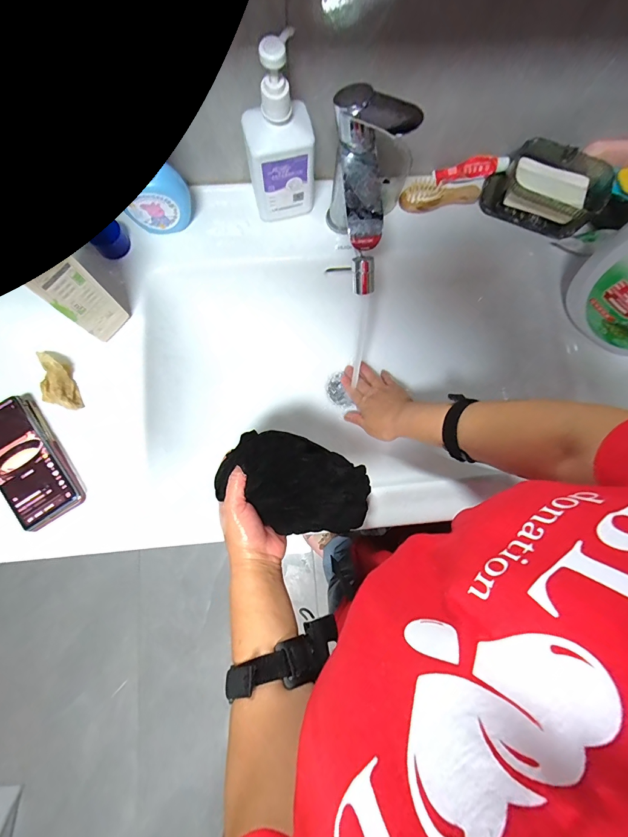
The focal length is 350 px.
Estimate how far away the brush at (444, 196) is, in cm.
53.3
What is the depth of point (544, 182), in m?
0.482
